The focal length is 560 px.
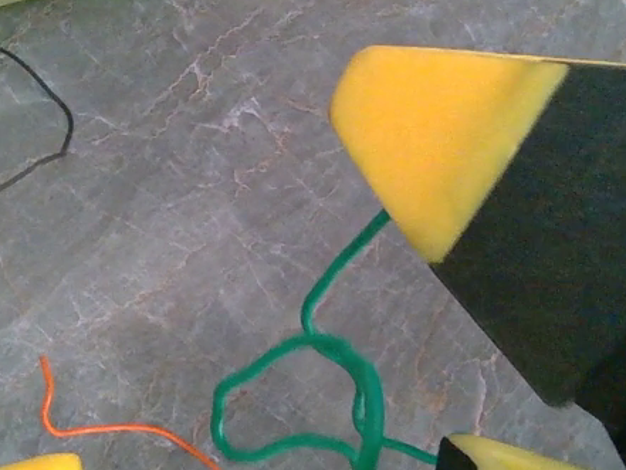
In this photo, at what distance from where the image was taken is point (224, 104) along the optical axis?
26.7 cm

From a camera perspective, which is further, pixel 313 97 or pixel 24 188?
pixel 313 97

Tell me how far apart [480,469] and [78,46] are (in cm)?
23.9

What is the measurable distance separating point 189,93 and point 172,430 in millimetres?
152

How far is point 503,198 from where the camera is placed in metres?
0.089

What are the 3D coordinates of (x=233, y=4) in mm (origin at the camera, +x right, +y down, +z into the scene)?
(-42, -119, 290)

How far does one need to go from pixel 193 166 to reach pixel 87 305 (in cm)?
7.9

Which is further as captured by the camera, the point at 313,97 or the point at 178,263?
the point at 313,97

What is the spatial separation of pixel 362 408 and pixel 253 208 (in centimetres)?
10.2

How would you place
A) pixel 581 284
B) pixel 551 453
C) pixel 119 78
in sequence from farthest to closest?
pixel 551 453, pixel 119 78, pixel 581 284

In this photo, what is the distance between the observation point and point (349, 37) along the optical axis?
1.047 ft

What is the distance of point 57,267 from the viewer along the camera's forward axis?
0.681 feet

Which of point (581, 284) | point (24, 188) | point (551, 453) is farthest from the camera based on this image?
point (551, 453)

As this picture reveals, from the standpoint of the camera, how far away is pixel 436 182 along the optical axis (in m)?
0.092

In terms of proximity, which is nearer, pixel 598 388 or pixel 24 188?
pixel 598 388

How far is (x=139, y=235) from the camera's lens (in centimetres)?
22.7

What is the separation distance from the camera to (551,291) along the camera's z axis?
0.090 metres

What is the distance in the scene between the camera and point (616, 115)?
0.269 feet

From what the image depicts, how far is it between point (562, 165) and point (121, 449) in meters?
0.178

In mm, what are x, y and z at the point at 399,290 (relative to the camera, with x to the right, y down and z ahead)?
(41, 27, 277)

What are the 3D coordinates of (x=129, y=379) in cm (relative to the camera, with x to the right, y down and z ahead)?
(-7.0, 5.6, 20.6)

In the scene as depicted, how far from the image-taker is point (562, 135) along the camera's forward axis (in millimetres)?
84
